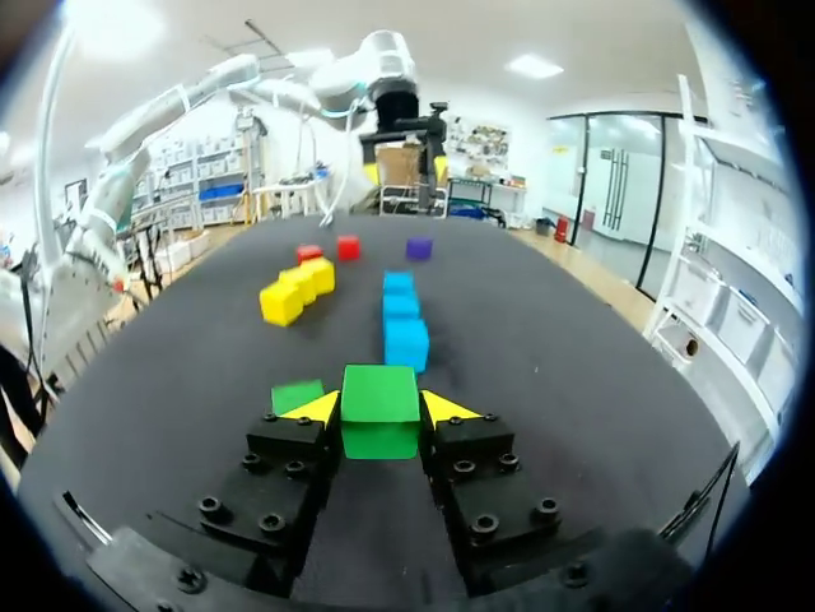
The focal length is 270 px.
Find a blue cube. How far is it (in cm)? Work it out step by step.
Pixel: (405, 334)
Edge pixels: (385, 346), (428, 346)
Size in the image = 428 - 385 = 43 px
Physical size ≈ 3.1 cm
Distance from the camera = focal length · physical size / size in the image = 270 · 3.1 / 43 = 19.5 cm
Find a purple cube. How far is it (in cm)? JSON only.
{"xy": [420, 247], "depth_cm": 41.5}
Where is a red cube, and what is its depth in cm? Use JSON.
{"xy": [347, 242], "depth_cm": 39.7}
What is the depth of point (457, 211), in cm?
397.9
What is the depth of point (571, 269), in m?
2.635
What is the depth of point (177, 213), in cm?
360.6
